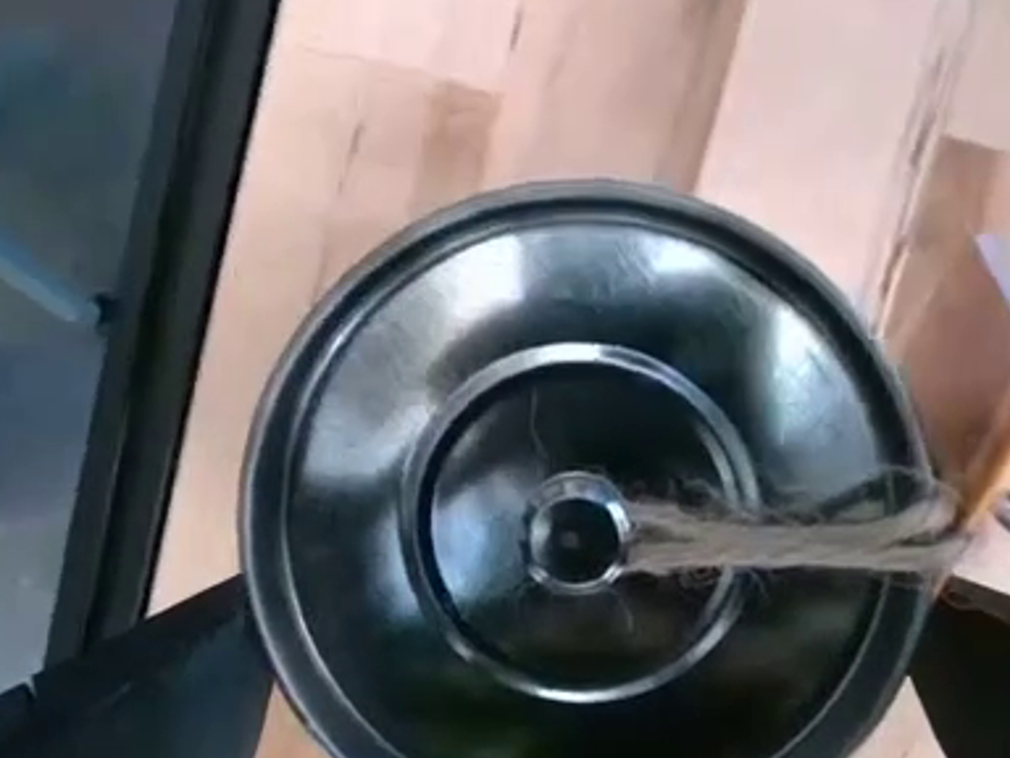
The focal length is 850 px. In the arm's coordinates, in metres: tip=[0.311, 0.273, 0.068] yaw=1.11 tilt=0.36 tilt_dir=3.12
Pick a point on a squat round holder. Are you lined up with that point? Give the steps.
Squat round holder: pixel (574, 519)
Where the gripper would land: (609, 598)
Offset right in the picture ≈ -0.004 m
Offset up in the picture ≈ 0.012 m
Picture right, in the arm's axes = (cos(yaw), sin(yaw)) = (cos(1.11), sin(1.11)) = (0.445, 0.896)
Picture up, in the arm's axes = (-sin(yaw), cos(yaw)) = (-0.896, 0.445)
Move = offset right × picture right + offset up × picture up = -0.004 × (0.445, 0.896) + 0.012 × (-0.896, 0.445) = (-0.013, 0.002) m
New position = tip + move = (0.311, 0.273) + (-0.013, 0.002) = (0.298, 0.275) m
Distance to move = √((-0.013)² + 0.002²) = 0.013 m
Lined up (within 0.02 m)? 0.013 < 0.02, so yes
